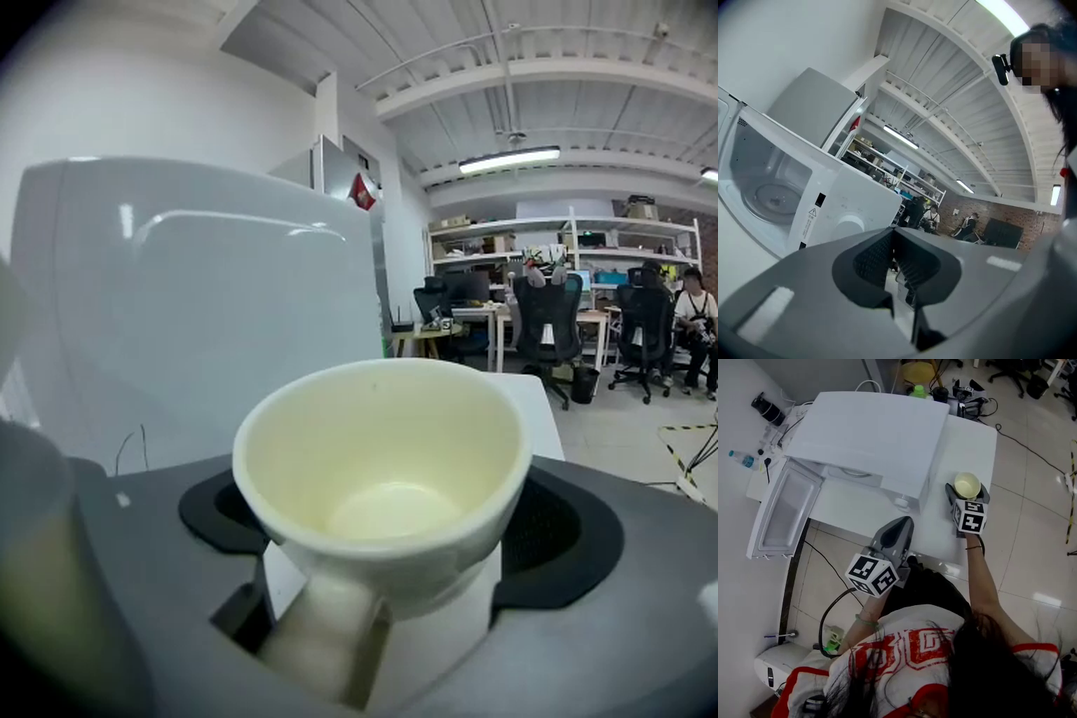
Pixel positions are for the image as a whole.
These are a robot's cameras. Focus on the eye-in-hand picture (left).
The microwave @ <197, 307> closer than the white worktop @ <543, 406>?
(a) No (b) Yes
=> b
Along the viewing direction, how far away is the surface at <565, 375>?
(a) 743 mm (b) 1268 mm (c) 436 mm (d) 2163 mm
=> b
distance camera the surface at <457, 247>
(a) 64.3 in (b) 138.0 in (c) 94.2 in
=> c
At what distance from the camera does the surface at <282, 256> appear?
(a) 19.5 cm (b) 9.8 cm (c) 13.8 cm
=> c
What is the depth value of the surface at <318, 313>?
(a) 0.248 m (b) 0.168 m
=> b
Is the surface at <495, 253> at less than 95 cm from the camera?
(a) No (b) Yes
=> a
